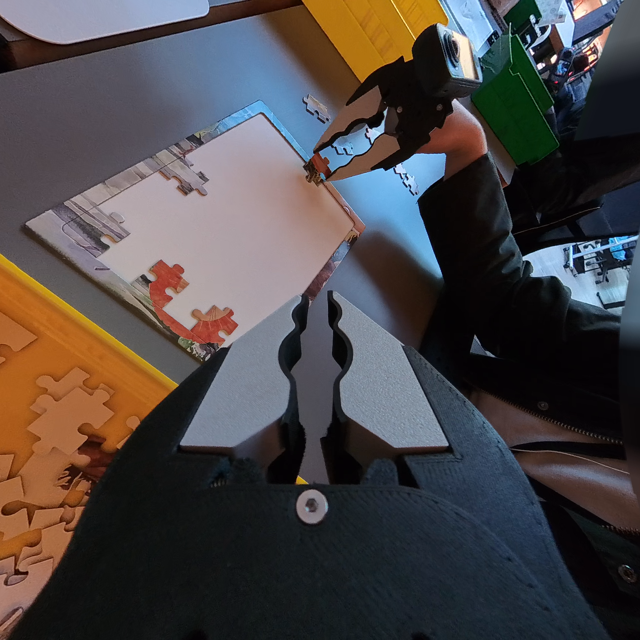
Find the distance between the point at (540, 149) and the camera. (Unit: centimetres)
78.2 cm
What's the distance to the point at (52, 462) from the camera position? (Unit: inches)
7.1 in
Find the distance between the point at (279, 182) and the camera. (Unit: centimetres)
33.9 cm
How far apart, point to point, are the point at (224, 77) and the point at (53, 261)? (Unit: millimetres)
290 mm
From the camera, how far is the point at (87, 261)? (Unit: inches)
8.5 in
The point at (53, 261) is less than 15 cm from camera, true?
No
